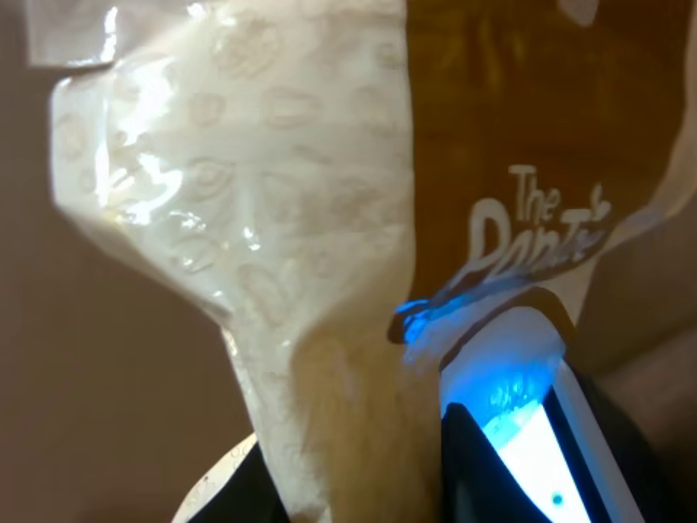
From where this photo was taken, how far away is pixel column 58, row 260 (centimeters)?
22.9 centimeters
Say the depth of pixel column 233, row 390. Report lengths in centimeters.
28.5 centimeters
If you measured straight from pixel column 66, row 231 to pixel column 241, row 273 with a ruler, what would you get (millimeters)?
186 millimeters
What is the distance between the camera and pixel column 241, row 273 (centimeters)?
6.9 centimeters
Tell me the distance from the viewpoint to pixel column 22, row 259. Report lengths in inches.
9.1 inches
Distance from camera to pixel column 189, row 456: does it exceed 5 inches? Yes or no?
yes
